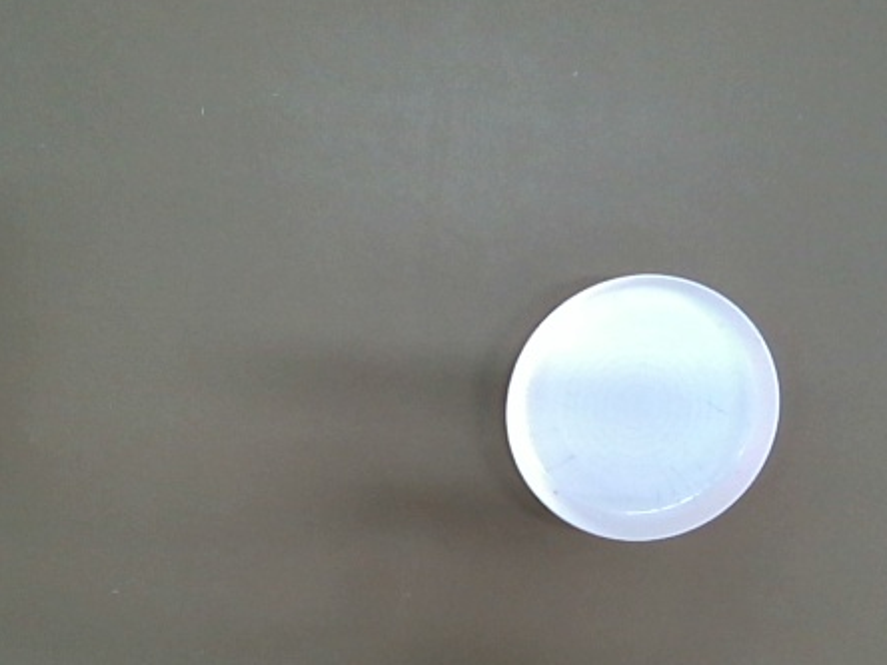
> I'm about to grab the white plate @ <642, 396>. How wide is it?
1) 0.120 m
2) 0.186 m
2
